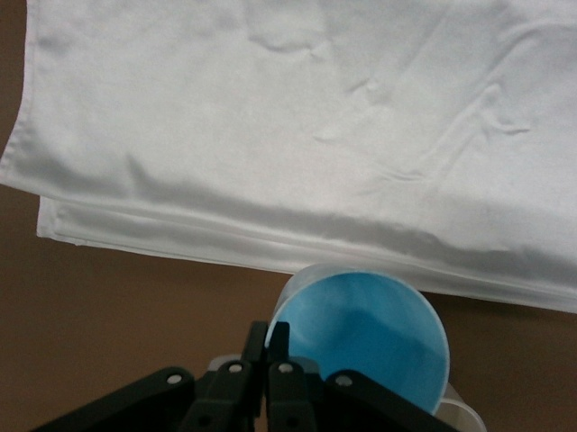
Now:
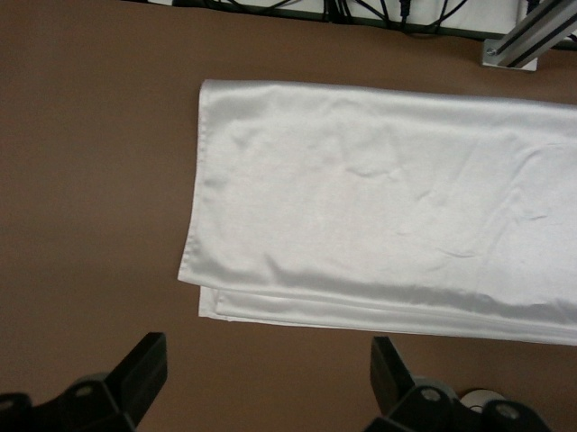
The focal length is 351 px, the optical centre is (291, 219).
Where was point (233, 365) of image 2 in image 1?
[84, 304]
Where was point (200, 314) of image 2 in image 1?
[38, 234]
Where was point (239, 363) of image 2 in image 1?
[92, 301]
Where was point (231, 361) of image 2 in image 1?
[81, 298]
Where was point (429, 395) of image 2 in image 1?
on the gripper
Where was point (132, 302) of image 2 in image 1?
out of view
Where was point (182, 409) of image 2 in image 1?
[16, 356]
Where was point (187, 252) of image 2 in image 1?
[11, 144]
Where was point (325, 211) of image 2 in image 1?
[214, 99]
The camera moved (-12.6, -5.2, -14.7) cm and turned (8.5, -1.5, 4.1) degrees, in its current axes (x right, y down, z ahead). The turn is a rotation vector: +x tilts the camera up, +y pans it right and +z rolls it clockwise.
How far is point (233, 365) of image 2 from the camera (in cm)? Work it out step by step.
In image 1: (84, 304)
Lens distortion: small
With the camera's turn undone = (84, 304) rotated by (-8.5, 1.5, -4.1) degrees = (95, 375)
Shift in x = 95 - 233 = -138 px
Pixels from centre = 95 - 291 = -196 px
Depth = (focal length × move right - pixels from centre × move ahead) / shift = (351 × (-12.6) - (-196) × (-14.7)) / (-138) = (-4422.6 - 2881.2) / (-138) = -7303.8 / (-138) = 52.9 cm
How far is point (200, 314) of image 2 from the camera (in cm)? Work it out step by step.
In image 1: (38, 234)
Lens distortion: small
With the camera's turn undone = (38, 234) rotated by (-8.5, 1.5, -4.1) degrees = (50, 304)
Shift in x = 50 - 200 = -150 px
Pixels from centre = 50 - 291 = -241 px
Depth = (focal length × move right - pixels from centre × move ahead) / shift = (351 × (-12.6) - (-241) × (-14.7)) / (-150) = (-4422.6 - 3542.7) / (-150) = -7965.3 / (-150) = 53.1 cm
